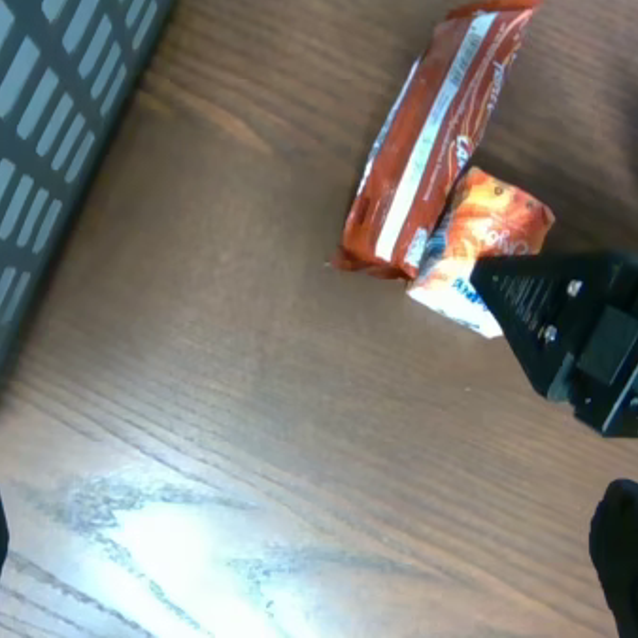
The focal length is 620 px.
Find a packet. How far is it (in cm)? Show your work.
Pixel: (435, 125)
Edges: (393, 107), (475, 146)
Size in the image = sqrt((475 - 393)^2 + (146 - 107)^2) = 91 px
True size: about 4.7 cm
Depth = focal length * true size / size in the image = 620 * 4.7 / 91 = 32.0 cm
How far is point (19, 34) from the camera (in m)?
0.188
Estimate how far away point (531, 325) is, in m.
0.262
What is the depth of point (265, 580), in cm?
32.1
